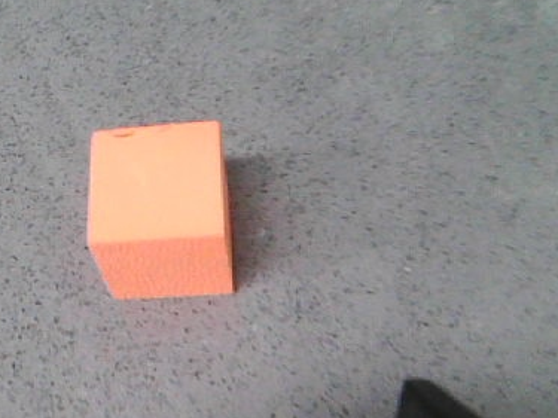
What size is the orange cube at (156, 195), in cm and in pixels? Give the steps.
Real span ≈ 8.2 cm
Endpoints: (152, 126), (163, 297)
Span in pixels = √((163 - 152)² + (297 - 126)²) = 171 px
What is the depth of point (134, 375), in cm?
34.2
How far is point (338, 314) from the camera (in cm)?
34.5
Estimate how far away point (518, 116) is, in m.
0.385
